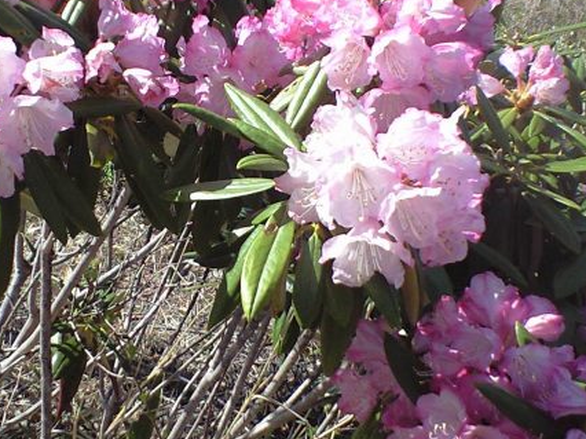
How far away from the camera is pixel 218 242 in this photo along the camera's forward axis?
135cm

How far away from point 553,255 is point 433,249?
575mm

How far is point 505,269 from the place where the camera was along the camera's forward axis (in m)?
1.34

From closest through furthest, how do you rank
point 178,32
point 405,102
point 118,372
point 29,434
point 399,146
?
1. point 399,146
2. point 405,102
3. point 178,32
4. point 118,372
5. point 29,434

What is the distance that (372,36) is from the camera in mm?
1152

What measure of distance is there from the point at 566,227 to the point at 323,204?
51 centimetres

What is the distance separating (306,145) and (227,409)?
0.80 meters

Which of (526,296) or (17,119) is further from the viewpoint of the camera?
(526,296)

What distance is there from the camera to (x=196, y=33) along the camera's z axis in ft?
4.26

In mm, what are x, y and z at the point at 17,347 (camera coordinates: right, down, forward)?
(-581, 269, 1995)

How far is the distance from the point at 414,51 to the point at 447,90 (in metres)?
0.06

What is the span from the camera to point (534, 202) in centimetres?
140

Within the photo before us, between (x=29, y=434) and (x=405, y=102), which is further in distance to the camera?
(x=29, y=434)

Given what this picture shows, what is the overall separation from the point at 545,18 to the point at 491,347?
10.5 m

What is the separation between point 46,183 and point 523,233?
75cm

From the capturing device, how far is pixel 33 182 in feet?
3.59

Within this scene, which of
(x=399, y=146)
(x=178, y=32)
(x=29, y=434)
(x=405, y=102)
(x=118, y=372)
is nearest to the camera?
(x=399, y=146)

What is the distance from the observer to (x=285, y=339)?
126cm

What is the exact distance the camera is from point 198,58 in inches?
50.2

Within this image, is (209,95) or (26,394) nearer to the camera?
(209,95)

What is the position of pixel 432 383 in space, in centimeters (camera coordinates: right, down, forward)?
(16, 20, 118)

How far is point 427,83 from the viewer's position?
1.14 metres

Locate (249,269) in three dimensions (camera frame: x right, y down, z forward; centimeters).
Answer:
(-5, 5, 106)
